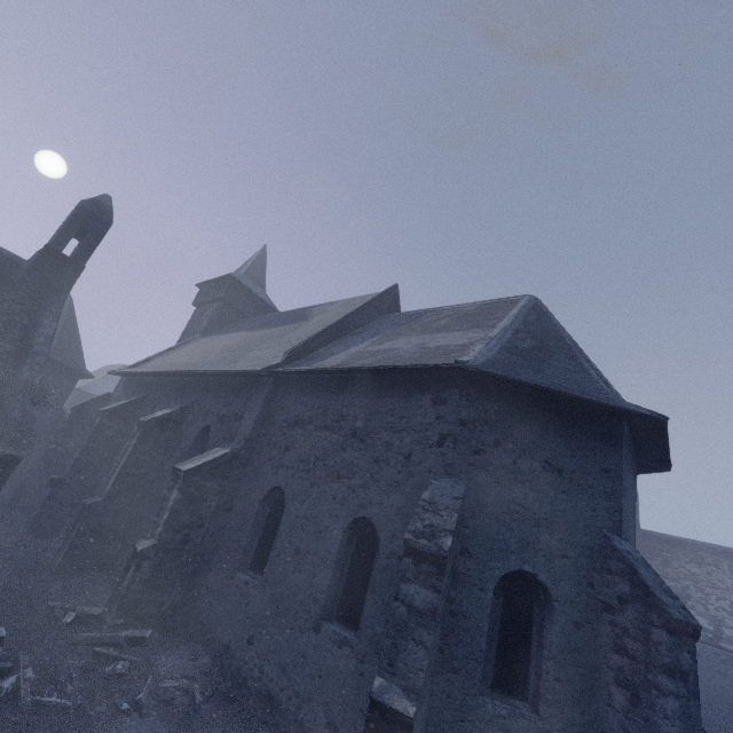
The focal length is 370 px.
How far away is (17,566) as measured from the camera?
31.6 ft

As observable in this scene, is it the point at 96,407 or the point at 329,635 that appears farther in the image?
the point at 96,407

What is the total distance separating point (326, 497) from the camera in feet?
26.8

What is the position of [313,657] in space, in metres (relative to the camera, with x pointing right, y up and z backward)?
(-0.97, -5.32, -6.69)

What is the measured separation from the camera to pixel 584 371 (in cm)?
824

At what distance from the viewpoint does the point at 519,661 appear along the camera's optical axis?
592 centimetres

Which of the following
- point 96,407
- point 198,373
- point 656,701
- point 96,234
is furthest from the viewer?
point 96,407

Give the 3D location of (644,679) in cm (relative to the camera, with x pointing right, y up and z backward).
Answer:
(399, -450, -527)

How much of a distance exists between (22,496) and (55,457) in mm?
1991

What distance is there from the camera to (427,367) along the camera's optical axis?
7301mm

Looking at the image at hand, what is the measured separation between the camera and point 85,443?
47.6 feet

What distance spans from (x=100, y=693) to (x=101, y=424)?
11.4 meters

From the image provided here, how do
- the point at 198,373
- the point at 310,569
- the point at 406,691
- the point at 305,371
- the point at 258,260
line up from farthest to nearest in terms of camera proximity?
1. the point at 258,260
2. the point at 198,373
3. the point at 305,371
4. the point at 310,569
5. the point at 406,691

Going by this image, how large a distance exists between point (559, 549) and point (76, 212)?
18776 mm

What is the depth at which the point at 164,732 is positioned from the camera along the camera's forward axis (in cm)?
574

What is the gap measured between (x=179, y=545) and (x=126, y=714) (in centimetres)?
319

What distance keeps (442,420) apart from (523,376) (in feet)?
6.49

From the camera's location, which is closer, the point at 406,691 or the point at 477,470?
the point at 406,691

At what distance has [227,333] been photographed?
66.9 ft

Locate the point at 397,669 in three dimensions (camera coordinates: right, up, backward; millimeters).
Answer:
(420, -4042, -4891)

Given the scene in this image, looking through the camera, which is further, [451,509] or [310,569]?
[310,569]

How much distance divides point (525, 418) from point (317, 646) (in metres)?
5.79

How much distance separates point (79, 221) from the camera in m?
14.1
